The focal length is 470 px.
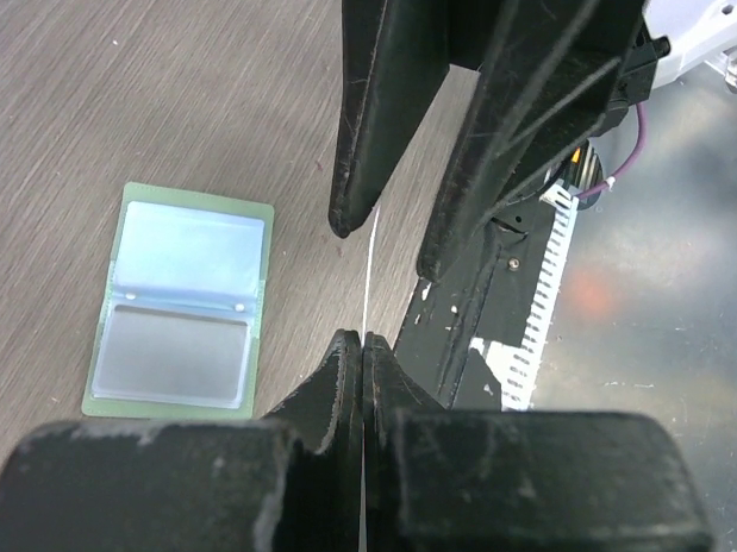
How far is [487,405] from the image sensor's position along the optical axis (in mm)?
377

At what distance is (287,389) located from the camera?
1.095ft

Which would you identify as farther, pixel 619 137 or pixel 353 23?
pixel 619 137

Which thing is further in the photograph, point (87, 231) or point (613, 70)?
point (87, 231)

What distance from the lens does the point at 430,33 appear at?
13.8 cm

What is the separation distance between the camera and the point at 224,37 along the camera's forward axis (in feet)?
1.252

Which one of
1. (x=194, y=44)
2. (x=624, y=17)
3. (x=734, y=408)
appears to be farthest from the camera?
(x=734, y=408)

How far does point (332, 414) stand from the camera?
7.7cm

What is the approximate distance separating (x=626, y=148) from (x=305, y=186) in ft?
1.178

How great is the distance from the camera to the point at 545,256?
16.95 inches

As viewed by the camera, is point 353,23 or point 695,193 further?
point 695,193

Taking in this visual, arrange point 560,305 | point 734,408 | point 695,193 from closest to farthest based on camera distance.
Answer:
point 560,305
point 734,408
point 695,193

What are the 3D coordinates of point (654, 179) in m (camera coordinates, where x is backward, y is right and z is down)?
(-0.501, 0.309, -0.105)

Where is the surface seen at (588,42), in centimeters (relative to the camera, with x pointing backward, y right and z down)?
(-12.8, 6.0, -6.4)

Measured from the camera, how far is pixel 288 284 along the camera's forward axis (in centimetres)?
35.2

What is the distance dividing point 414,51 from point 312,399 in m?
0.101

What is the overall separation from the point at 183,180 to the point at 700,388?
1.681 feet

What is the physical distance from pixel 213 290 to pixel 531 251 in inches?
10.94

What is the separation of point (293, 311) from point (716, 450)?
42.9cm

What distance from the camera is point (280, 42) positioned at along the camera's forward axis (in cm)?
39.7

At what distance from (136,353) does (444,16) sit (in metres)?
0.268

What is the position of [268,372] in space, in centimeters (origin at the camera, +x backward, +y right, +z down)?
(-33.2, -7.1, 6.9)

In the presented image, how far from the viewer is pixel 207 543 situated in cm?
2.8
